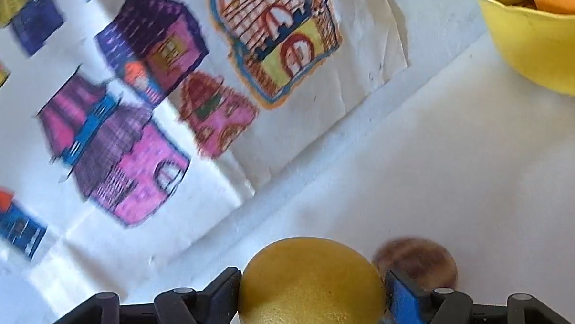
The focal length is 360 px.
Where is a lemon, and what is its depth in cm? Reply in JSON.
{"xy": [310, 297], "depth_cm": 11.3}
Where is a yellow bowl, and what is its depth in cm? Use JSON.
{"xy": [570, 55], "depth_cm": 18.4}
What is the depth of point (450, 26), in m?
0.298
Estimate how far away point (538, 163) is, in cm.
21.2
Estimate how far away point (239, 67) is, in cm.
21.9
